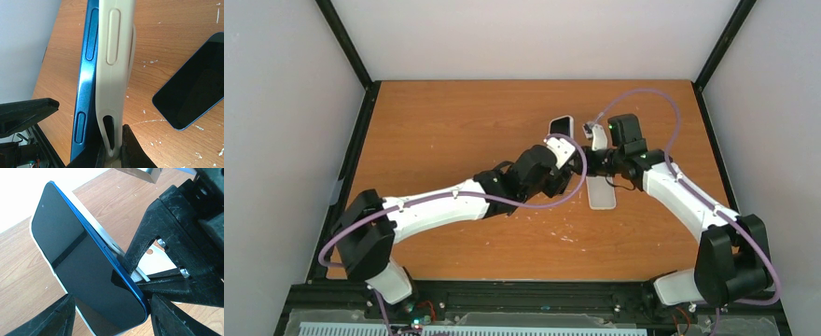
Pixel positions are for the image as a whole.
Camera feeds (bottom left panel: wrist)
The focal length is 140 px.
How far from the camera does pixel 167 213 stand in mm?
69

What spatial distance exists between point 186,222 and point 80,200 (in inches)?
18.23

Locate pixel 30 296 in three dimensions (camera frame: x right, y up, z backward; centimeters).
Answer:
(-18.3, -10.0, -30.8)

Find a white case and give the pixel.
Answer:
(52, 270)

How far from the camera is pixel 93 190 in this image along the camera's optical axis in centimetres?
49.8

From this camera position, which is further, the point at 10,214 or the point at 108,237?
the point at 10,214

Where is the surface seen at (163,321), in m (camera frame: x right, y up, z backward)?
(0.027, -0.036, -0.070)

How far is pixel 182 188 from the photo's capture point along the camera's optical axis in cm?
7.1

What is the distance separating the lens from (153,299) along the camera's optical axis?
0.283 feet

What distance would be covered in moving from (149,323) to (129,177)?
0.492 meters

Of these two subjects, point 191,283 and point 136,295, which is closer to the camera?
point 191,283

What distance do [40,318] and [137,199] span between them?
17.26 inches

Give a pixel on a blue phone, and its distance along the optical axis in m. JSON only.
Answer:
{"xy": [80, 262], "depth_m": 0.124}

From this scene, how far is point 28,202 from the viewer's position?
0.450m

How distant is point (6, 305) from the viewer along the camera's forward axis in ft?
0.997

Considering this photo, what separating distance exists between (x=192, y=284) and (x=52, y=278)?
1.032 feet

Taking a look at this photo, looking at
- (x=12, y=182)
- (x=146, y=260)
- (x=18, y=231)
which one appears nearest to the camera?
(x=146, y=260)

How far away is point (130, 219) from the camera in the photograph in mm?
392

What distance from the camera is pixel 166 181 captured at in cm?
46.5
